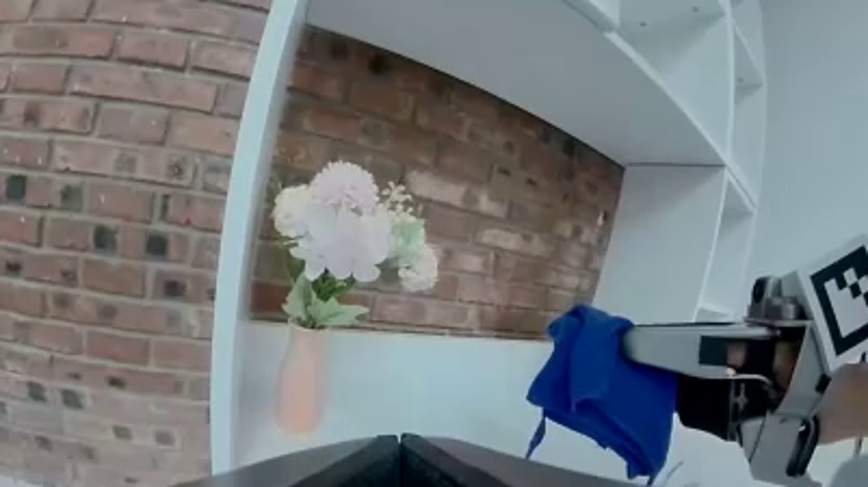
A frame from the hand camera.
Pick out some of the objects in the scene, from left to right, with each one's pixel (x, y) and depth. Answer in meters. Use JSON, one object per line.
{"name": "pink and white flower", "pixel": [293, 204], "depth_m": 0.256}
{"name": "pink flower vase", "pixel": [301, 386], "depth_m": 0.344}
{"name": "pink and white flower", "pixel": [338, 185], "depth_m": 0.276}
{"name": "pink and white flower", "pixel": [338, 243], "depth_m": 0.243}
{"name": "pink and white flower", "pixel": [418, 273], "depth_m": 0.282}
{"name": "white cabinet", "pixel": [667, 221], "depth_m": 0.529}

